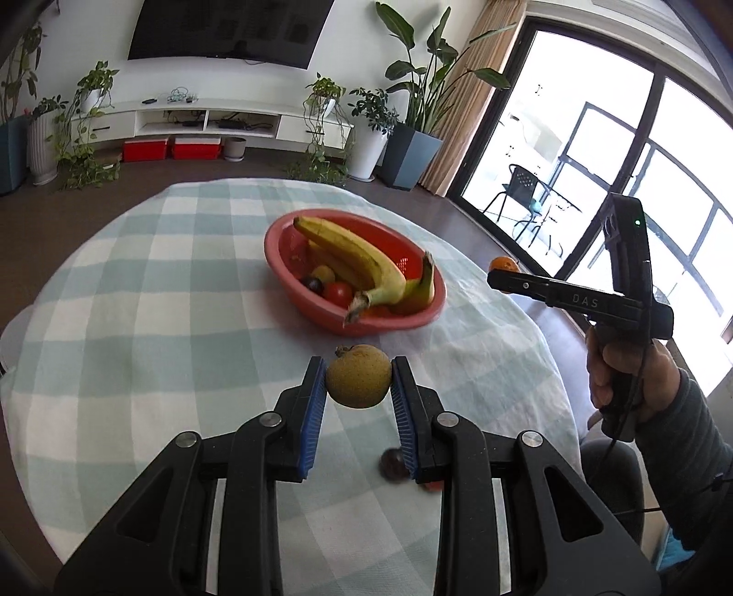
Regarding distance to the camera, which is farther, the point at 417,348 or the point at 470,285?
the point at 470,285

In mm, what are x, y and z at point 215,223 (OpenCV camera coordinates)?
(-197, -97, 349)

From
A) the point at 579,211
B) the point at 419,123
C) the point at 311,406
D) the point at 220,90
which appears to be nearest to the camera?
the point at 311,406

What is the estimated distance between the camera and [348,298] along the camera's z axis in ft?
0.96

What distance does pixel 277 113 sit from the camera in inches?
59.72

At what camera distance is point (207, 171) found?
4.961ft

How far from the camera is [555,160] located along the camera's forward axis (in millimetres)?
2170

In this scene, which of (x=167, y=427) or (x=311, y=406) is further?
(x=167, y=427)

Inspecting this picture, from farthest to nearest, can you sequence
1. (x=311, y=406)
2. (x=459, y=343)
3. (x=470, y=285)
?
(x=470, y=285) → (x=459, y=343) → (x=311, y=406)

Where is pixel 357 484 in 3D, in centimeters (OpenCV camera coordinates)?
(0.0, 14.2, 17.6)

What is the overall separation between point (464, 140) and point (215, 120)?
2.10 meters

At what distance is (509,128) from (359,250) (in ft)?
10.09

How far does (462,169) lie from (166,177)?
101.33 inches

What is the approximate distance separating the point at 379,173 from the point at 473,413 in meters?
2.40

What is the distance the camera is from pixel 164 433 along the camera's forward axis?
0.15m

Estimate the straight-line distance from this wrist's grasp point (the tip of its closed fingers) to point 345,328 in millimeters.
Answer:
123

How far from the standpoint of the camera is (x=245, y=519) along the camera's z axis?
0.04 meters

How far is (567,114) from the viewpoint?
1.81 meters

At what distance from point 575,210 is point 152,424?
3204mm

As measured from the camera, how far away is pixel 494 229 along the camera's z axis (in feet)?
7.61

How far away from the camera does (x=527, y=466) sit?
51 mm

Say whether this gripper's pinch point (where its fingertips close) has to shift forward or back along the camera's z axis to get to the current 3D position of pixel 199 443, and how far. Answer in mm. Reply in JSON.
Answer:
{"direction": "back", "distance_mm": 69}

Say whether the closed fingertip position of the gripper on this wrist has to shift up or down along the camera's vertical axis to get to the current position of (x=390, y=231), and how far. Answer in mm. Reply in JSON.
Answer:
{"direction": "up", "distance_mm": 117}

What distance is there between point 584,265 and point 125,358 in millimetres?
2551

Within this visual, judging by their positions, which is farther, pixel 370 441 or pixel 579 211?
pixel 579 211

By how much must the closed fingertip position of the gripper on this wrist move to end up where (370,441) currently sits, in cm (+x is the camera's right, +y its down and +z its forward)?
(1.1, 8.5, 7.7)

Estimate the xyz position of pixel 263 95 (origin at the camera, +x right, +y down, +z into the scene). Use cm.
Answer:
(-69.9, -146.8, 163.2)
